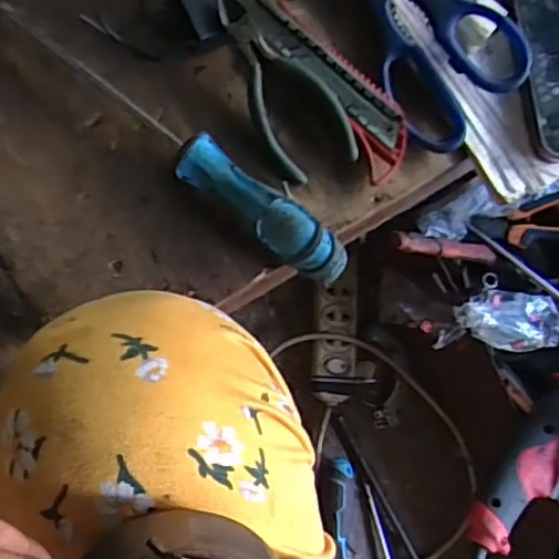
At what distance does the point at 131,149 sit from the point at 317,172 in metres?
0.113

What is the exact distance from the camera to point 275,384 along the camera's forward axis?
0.268 meters

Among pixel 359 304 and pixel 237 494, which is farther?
pixel 359 304

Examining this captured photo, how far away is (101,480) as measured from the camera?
0.676 feet

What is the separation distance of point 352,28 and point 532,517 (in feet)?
1.687

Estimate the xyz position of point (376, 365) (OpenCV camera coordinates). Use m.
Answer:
(0.107, 0.099, 0.711)

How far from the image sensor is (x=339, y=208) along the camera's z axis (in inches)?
15.49

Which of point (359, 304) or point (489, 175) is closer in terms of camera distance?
point (489, 175)

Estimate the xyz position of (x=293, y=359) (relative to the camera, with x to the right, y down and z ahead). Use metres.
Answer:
(0.015, 0.091, 0.704)

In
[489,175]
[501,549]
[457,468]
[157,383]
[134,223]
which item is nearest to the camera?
[157,383]

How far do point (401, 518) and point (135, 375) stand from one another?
0.543 metres

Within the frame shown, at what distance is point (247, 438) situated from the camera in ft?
0.757

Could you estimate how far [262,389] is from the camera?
0.251 metres

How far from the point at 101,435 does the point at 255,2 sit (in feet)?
0.964

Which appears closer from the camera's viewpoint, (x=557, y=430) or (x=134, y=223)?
(x=134, y=223)

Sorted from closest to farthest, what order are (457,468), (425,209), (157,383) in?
(157,383), (425,209), (457,468)

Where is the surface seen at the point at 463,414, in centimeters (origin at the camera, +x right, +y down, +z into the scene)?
(19.3, 14.6, 68.2)

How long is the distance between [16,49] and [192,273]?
172 mm

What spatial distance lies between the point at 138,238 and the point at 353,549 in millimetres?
470

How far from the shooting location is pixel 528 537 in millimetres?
653

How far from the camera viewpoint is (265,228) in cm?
35.4

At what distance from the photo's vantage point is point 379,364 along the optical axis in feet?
2.328

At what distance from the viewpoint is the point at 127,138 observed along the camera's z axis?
0.377 m
